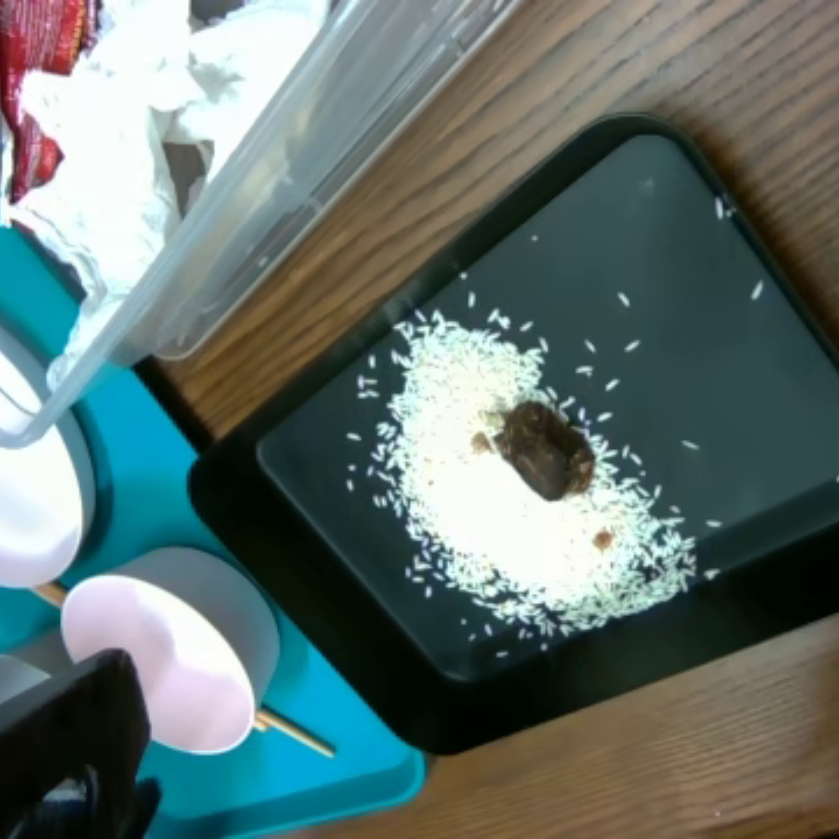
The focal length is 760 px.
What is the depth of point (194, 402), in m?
0.376
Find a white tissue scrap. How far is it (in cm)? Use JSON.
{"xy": [252, 45], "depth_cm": 26.0}
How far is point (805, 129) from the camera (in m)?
0.243
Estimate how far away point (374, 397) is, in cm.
33.7
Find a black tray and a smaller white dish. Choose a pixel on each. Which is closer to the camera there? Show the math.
Black tray: pixel (614, 224), depth ≈ 27.3 cm
Smaller white dish: pixel (173, 609), depth ≈ 37.5 cm
Depths: 27.3 < 37.5
Answer: black tray
